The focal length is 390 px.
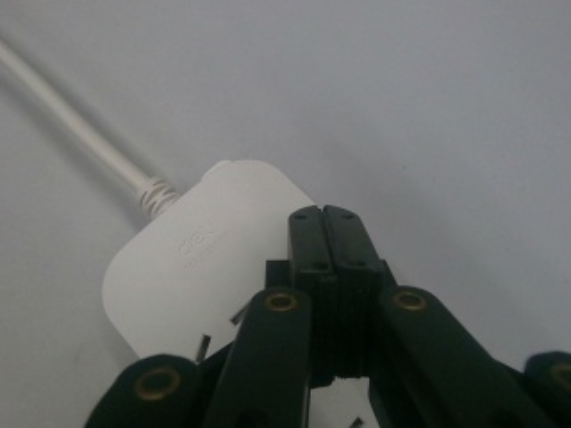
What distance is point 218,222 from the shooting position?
11.7 centimetres

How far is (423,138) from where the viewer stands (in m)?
0.165

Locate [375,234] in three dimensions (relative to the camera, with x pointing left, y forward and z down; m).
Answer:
(-0.035, 0.151, 0.008)

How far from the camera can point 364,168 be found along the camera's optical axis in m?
0.159

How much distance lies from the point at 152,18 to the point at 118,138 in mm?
64

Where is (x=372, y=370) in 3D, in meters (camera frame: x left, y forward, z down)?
(-0.016, 0.074, 0.030)

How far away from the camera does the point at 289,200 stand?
11.9 centimetres

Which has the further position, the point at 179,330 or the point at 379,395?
the point at 179,330

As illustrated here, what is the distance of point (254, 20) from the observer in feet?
0.596

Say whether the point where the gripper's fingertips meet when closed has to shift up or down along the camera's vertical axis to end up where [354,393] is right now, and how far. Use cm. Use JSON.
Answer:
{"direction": "down", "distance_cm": 3.3}

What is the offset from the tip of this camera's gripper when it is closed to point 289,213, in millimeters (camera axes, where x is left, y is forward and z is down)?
(5, 6, -7)

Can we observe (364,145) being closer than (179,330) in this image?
No

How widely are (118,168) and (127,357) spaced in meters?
0.066

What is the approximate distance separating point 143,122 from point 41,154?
0.140ft

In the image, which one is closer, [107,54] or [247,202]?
[247,202]

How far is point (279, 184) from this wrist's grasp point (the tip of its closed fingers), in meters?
0.020

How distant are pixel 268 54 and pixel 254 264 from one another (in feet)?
0.354

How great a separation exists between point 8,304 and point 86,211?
0.042 meters

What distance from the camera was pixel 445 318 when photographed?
0.064m

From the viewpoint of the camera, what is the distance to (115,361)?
0.433 ft

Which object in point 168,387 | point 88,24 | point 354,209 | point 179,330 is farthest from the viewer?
point 88,24

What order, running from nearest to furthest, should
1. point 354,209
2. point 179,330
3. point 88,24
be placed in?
point 179,330 < point 354,209 < point 88,24

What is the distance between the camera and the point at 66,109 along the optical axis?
0.141 meters

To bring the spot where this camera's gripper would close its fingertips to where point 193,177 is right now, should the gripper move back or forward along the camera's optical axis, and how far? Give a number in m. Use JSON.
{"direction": "forward", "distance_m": 0.043}

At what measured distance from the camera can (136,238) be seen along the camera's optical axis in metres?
0.114

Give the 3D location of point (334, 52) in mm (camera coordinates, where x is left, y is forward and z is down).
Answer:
(-22, 177, -74)

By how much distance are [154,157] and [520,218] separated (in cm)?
14.9
